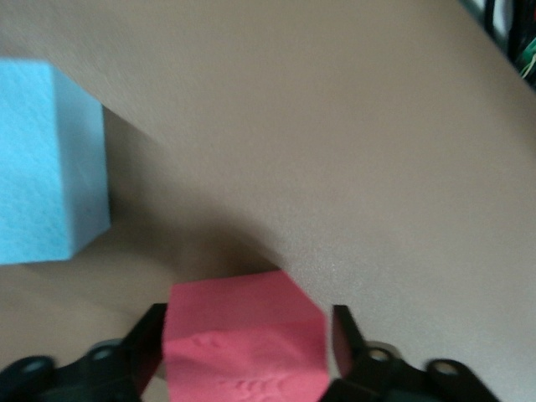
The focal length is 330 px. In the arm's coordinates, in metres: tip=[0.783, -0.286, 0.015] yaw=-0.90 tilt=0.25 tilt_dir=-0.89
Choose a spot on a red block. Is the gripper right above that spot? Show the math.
Red block: pixel (244, 314)
Going straight down, the gripper lands at: (250, 327)
Error right in the picture ≈ -0.008 m
Error up in the picture ≈ 0.022 m
Picture right, in the arm's axes = (cos(yaw), sin(yaw)) = (cos(-0.90), sin(-0.90)) = (0.622, -0.783)
Picture up, in the arm's axes = (-sin(yaw), cos(yaw)) = (0.783, 0.622)
Move = error right * picture right + error up * picture up = -0.008 * (0.622, -0.783) + 0.022 * (0.783, 0.622) = (0.012, 0.020) m
Target = tip + move = (0.783, -0.286) + (0.012, 0.020) = (0.795, -0.266) m
Distance to move = sqrt(0.012^2 + 0.020^2) = 0.023 m
Lined up (within 0.02 m)? 0.023 >= 0.02, so no
